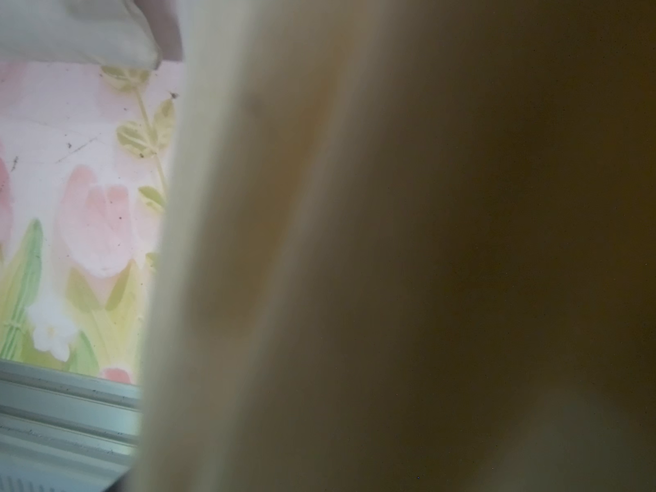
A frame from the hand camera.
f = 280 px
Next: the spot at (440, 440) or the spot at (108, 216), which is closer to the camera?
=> It's the spot at (440, 440).
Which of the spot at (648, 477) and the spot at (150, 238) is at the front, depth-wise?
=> It looks like the spot at (648, 477) is nearer.
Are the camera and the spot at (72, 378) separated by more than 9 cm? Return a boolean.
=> True
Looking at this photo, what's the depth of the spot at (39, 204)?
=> Approximately 18.4 cm.
